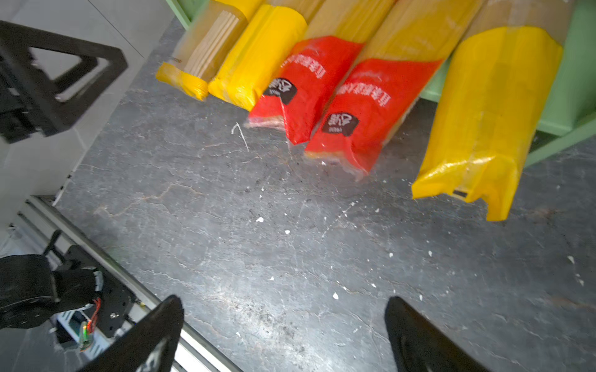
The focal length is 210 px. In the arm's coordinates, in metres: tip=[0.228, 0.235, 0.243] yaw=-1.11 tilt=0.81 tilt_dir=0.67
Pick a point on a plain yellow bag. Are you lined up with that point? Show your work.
Plain yellow bag: pixel (276, 28)
Going straight down, the gripper lands at: (320, 274)
Offset right in the image ~ -0.032 m
Offset up in the image ~ 0.265 m
Image right, in the arm's axes = (cos(yaw), sin(yaw)) = (cos(-1.11), sin(-1.11)) = (0.445, -0.896)
Image up, in the arm's axes = (-sin(yaw), cos(yaw)) = (0.896, 0.445)
Move = offset right * image right + offset up * image up = -0.032 * (0.445, -0.896) + 0.265 * (0.896, 0.445) = (0.223, 0.147) m
Target = tip + move = (0.228, 0.235) + (0.223, 0.147) = (0.451, 0.382) m
Length of the move = sqrt(0.223**2 + 0.147**2) = 0.267 m
Lined up (within 0.02 m)? 0.267 >= 0.02, so no
